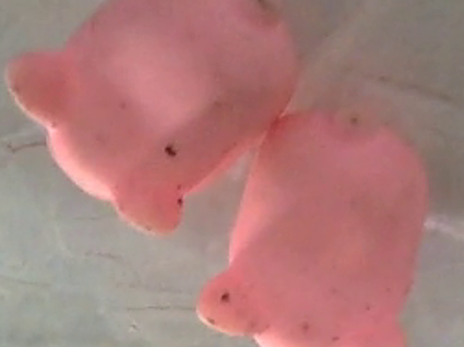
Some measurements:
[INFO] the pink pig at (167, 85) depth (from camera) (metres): 0.101
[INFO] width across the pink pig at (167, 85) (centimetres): 4.0
